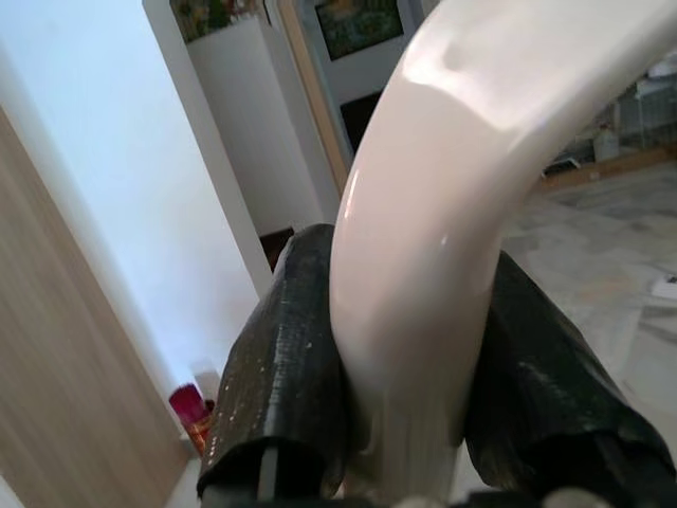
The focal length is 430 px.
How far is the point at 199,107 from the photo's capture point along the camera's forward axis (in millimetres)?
1063

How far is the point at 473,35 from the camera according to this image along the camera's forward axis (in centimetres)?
7.2

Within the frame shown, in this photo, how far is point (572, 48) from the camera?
0.207 feet

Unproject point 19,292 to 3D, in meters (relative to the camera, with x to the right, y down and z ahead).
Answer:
(-0.721, 0.105, 0.964)

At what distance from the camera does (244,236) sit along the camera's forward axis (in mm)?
1139

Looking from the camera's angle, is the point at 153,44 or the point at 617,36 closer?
the point at 617,36

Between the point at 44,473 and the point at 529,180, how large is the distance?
1.20 metres

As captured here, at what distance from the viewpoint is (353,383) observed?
2.42 inches

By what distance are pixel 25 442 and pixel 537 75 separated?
1.18m

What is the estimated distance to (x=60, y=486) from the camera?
0.95m

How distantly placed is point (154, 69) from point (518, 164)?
1085 millimetres

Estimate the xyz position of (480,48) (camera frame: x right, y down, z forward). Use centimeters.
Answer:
(2.4, -3.3, 7.2)

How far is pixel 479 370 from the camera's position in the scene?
0.218 feet

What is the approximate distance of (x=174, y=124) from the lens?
101.1 cm

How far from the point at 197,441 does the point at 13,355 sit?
50.0 centimetres

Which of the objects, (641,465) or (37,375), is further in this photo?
(37,375)

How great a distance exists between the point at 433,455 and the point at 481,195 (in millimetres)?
43

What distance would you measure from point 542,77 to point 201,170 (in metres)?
1.05

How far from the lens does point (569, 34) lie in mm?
63

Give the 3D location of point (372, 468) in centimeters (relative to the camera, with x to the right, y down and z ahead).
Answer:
(0.5, 3.4, 6.6)
